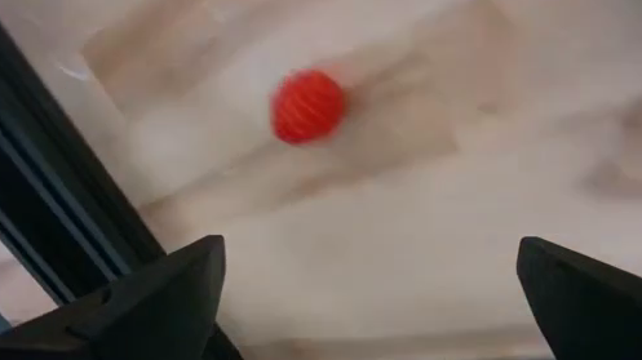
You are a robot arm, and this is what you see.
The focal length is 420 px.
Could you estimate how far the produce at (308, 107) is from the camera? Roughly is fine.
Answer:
Approximately 15 centimetres
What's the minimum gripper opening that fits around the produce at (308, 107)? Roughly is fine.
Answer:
Approximately 3 centimetres
